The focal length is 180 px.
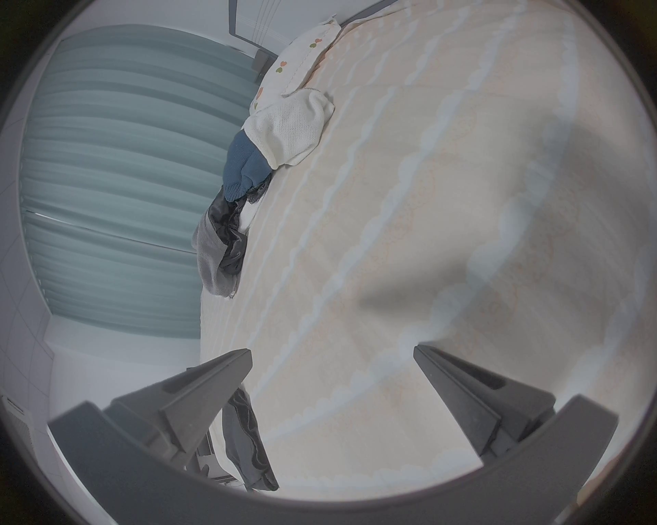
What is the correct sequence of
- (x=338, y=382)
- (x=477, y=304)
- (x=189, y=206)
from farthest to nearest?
(x=189, y=206) > (x=338, y=382) > (x=477, y=304)

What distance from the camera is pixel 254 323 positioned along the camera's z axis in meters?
0.284

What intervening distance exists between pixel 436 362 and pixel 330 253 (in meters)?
0.121

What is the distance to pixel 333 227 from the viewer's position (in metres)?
0.166

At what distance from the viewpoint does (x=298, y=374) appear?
17.1 cm

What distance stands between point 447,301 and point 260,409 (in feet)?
1.037

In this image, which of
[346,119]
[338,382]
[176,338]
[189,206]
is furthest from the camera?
[176,338]

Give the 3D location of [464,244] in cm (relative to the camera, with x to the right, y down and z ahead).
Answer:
(7.2, -1.0, 8.0)

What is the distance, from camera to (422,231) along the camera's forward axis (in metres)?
0.101

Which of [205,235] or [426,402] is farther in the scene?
[205,235]

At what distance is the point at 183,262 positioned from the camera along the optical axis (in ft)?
4.780

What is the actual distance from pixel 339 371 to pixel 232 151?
387 mm

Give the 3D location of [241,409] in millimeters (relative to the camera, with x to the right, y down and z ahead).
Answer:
(-169, 283, 262)

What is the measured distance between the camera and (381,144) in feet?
0.444

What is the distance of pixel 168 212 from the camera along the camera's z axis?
3.700ft

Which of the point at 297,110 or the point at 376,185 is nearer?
the point at 376,185

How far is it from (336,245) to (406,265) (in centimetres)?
6.9

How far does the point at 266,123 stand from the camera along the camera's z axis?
19.6 cm

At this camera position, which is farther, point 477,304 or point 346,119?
point 346,119

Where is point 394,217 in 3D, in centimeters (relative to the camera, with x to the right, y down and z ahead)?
(4.6, -3.3, 11.8)

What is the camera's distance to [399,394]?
90 mm

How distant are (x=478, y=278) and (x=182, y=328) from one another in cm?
296.9

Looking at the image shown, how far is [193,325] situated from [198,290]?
735mm
